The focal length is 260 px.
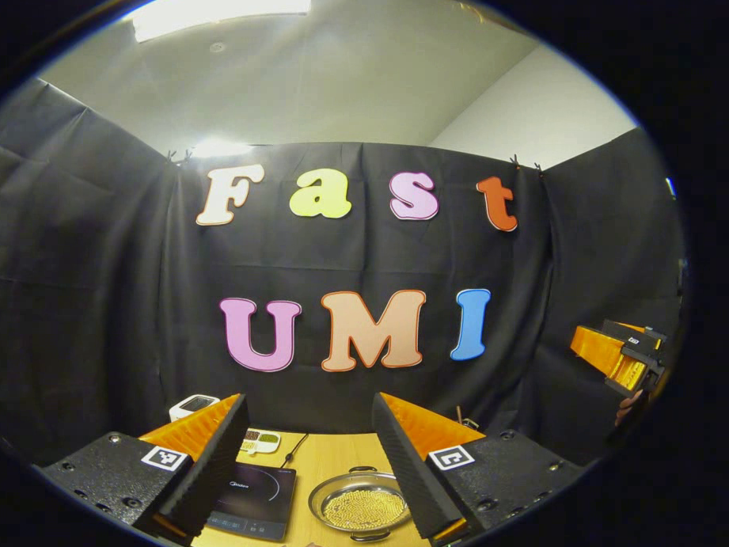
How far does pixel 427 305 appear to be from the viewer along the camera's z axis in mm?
821

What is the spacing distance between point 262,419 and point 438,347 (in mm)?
695

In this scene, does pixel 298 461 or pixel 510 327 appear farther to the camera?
pixel 510 327

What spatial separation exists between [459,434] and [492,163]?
1169mm

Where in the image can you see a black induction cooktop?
(254, 499)

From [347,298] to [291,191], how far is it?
47.8 centimetres

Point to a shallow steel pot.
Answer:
(360, 504)

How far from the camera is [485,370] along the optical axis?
0.81 m

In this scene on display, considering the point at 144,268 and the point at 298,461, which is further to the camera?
the point at 144,268

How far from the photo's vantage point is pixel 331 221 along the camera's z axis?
0.84 meters

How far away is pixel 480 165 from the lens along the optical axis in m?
0.91

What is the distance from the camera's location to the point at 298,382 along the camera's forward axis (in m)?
0.76

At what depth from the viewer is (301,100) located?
5.099 feet

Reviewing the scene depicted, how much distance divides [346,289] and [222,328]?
46.1 centimetres

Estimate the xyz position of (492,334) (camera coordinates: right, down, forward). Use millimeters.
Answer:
(487, 245, 834)

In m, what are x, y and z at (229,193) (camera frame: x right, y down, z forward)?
(-0.509, -0.363, 0.835)

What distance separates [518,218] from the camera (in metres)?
0.89

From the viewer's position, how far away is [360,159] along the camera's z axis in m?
0.88
